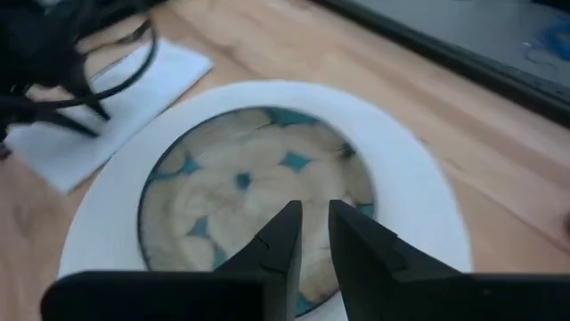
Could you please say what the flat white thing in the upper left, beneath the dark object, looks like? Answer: It looks like a folded white napkin or a piece of paper.
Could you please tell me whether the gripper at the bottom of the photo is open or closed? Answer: Slightly open
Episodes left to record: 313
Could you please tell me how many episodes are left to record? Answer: 313 episodes
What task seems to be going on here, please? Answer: Unclear; perhaps handling tableware
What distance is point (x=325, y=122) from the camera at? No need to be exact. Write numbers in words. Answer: thirty centimetres
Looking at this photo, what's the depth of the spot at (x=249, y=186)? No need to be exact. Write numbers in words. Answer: twenty-nine centimetres
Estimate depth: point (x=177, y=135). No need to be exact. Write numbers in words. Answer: thirty-four centimetres
